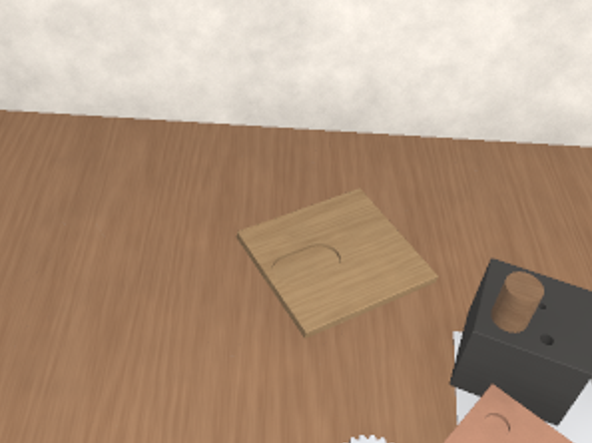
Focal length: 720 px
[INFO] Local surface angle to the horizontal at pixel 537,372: 90°
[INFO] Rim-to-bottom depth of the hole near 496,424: 0.4 cm
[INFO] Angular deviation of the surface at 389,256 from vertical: 90°
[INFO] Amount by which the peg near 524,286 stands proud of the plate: 3.8 cm
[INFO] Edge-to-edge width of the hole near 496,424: 1.9 cm
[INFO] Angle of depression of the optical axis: 46°
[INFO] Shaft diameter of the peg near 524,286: 2.8 cm
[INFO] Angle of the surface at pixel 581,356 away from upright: 90°
